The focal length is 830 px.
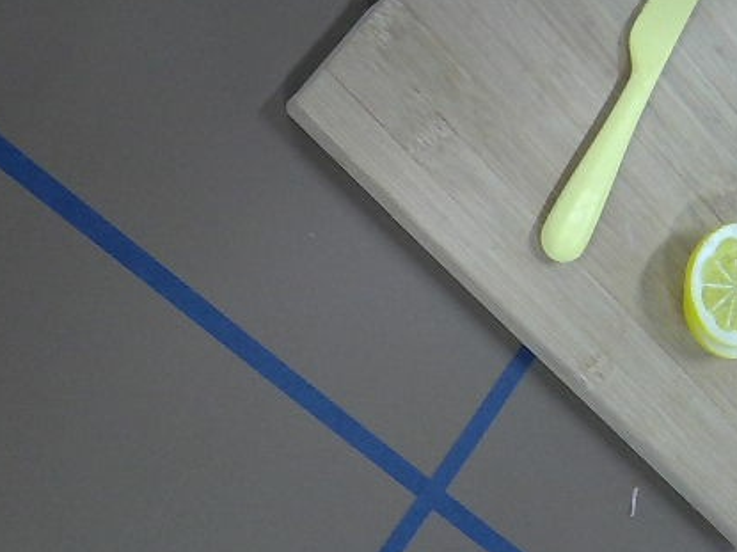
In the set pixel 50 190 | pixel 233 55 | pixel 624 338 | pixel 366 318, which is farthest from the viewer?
pixel 624 338

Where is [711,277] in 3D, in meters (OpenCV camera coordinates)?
(0.157, 0.001, 0.389)

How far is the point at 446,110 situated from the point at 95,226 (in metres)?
0.156

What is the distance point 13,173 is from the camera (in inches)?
12.25

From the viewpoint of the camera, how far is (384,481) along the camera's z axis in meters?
0.369

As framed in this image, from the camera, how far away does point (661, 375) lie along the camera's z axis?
0.404m

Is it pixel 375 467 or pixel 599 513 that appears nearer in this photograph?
pixel 375 467

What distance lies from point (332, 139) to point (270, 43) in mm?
48

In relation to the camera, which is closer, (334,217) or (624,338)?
(334,217)

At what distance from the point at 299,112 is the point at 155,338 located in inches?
4.31

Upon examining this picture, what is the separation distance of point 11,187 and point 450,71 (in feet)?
0.614

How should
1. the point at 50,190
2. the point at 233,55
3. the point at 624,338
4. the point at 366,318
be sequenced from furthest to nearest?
1. the point at 624,338
2. the point at 366,318
3. the point at 233,55
4. the point at 50,190

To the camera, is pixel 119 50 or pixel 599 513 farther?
pixel 599 513

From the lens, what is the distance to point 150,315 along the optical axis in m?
0.331

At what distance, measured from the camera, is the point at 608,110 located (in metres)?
0.390

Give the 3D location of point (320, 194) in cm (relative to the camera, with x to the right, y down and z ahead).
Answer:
(-2.1, -3.5, 35.5)

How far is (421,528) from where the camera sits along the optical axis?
37.6cm

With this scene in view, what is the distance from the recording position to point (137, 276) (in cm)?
32.9

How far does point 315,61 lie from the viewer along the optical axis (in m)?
0.352

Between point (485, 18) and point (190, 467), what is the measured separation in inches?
9.08

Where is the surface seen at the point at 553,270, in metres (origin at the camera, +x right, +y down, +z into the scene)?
(0.084, -0.002, 0.382)

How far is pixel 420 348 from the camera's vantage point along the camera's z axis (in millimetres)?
373

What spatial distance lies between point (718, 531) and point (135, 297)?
12.57 inches
